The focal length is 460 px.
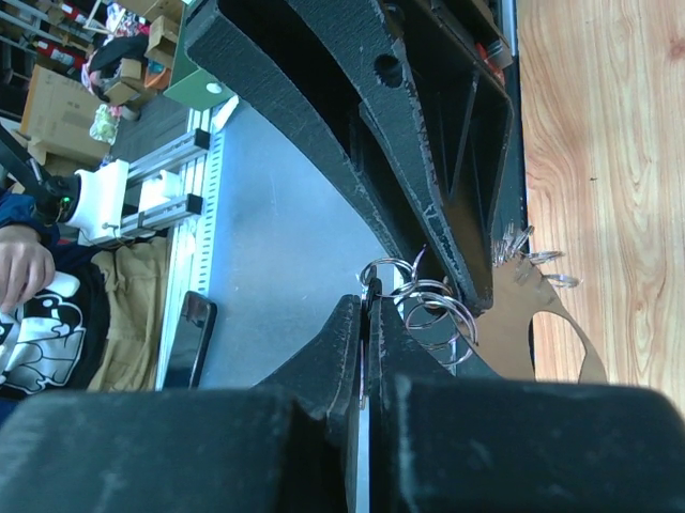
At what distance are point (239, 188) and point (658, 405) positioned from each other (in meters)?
0.668

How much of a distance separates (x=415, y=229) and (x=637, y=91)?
28.3 centimetres

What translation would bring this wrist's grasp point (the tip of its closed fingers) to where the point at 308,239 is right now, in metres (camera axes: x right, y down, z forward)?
(-0.041, -0.037, 0.395)

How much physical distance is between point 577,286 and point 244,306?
0.412 metres

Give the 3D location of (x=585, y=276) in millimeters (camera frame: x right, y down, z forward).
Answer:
(180, 15, 329)

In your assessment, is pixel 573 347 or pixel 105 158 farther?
pixel 105 158

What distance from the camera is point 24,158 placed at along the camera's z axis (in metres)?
0.836

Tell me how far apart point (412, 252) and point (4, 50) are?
590.4 centimetres

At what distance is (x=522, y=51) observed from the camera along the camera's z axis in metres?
0.398

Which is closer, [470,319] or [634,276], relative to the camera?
[470,319]

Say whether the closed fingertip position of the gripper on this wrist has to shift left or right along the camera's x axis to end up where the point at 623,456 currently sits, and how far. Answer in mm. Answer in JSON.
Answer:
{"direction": "right", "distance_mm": 17}

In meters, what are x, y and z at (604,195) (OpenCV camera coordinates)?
(0.194, -0.046, 0.329)

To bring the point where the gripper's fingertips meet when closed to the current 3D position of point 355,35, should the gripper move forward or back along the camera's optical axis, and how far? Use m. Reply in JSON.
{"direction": "back", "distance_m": 0.027}

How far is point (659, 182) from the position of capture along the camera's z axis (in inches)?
12.03

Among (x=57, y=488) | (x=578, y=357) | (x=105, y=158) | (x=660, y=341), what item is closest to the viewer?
(x=57, y=488)

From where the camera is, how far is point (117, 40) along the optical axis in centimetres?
312.8

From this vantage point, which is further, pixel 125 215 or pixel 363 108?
pixel 125 215

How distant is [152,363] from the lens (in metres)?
0.918

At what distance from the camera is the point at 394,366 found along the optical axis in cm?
8.8

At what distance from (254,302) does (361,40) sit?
1.642ft

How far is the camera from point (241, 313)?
61.0 centimetres

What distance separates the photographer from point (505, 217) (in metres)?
0.381

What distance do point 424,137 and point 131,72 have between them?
354.1 centimetres

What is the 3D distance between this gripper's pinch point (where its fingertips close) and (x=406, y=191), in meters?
0.042

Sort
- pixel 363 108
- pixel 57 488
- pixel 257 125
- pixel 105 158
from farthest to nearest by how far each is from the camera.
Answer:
1. pixel 105 158
2. pixel 257 125
3. pixel 363 108
4. pixel 57 488

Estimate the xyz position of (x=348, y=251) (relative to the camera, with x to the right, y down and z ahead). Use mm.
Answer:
(7, -5, 496)

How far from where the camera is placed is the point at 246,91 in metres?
0.146
